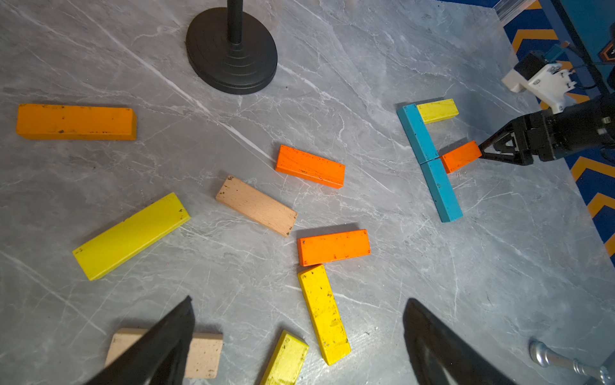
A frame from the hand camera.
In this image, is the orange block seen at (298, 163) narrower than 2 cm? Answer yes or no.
no
